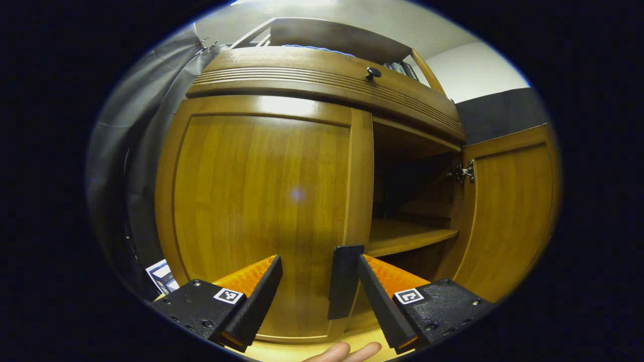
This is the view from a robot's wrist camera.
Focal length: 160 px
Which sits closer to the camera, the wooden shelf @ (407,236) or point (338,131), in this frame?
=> Point (338,131)
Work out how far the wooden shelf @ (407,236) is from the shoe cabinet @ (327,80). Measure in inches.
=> 12.9 in
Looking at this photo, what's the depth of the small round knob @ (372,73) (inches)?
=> 7.8 in
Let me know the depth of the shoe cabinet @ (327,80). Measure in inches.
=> 7.6 in
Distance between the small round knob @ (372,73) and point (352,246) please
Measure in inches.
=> 11.6 in
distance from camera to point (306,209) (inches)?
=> 6.9 in
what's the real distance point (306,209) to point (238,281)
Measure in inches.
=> 4.4 in
